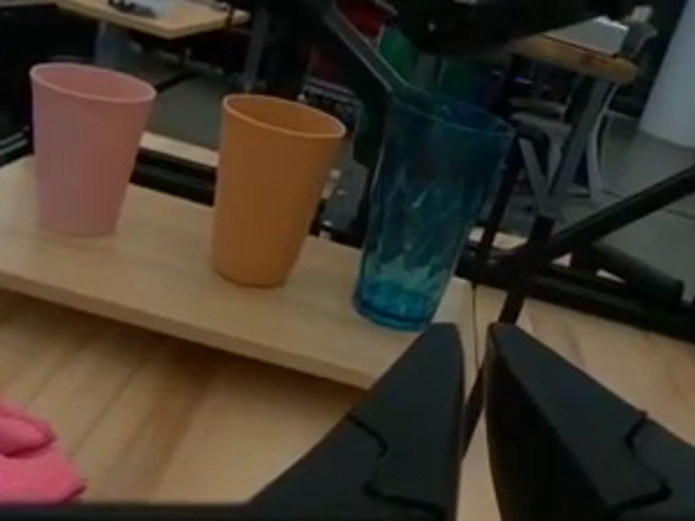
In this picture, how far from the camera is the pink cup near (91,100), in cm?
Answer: ~49.2 cm.
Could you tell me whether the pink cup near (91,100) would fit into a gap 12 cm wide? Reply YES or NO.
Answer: YES.
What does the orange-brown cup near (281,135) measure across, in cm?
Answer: ~7.1 cm.
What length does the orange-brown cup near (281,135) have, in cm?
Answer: ~13.3 cm.
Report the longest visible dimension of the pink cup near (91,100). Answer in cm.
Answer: ~12.4 cm.
